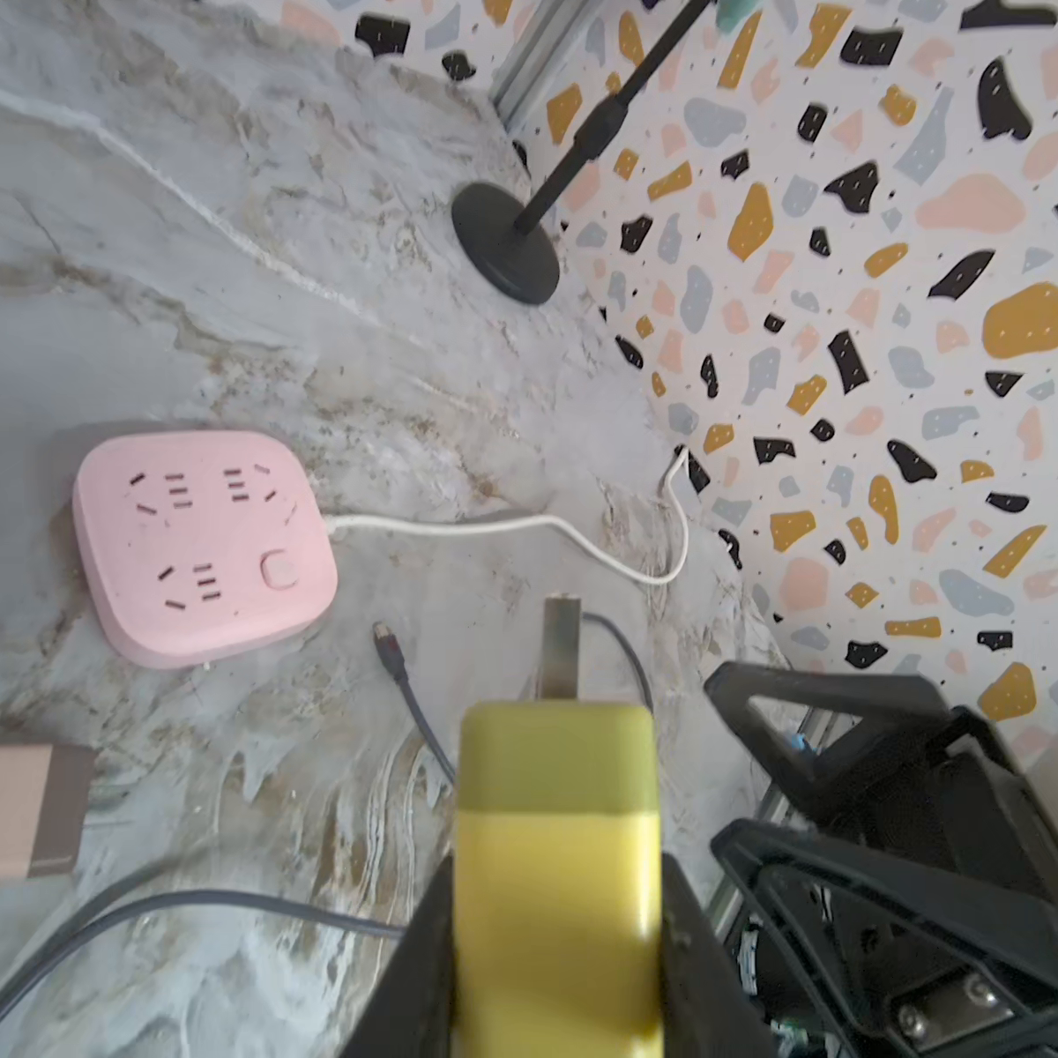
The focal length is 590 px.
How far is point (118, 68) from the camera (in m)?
0.358
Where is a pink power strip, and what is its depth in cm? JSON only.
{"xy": [203, 538], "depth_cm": 26.5}
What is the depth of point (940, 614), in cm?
58.0
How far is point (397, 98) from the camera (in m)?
0.530
